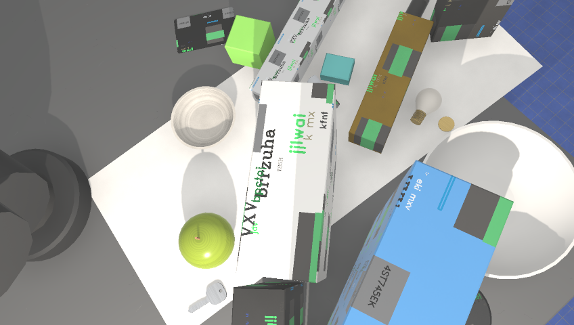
The box located at 390,82 — depth?
(1) 89.0 cm
(2) 29.0 cm
(3) 155.8 cm
(4) 50.8 cm
-> 4
Which is more close to camera, the spot at 519,162 or the card located at 203,30?
(1) the card located at 203,30
(2) the spot at 519,162
-> 2
I'd like the distance from the camera to the block located at 337,69.
(1) 139.9 cm
(2) 33.7 cm
(3) 54.2 cm
(4) 87.0 cm
-> 3
Pick the farther one: the bowl located at 520,180 or the spot at 557,321.
(1) the spot at 557,321
(2) the bowl located at 520,180
-> 1
How far off is the spot at 130,83 from whoever took this picture?
(1) 59.3 cm
(2) 591.9 cm
(3) 127.7 cm
(4) 274.9 cm
-> 1
What depth does the camera see the spot at 187,95 at?
(1) 115.1 cm
(2) 55.8 cm
-> 2
From the camera's viewpoint, is the spot at 552,124 closer in than the spot at 291,230?
(1) Yes
(2) No
-> 2
I want to know how far the spot at 326,87 is from the camera.
(1) 16.4 cm
(2) 23.2 cm
(3) 32.9 cm
(4) 11.6 cm
-> 3
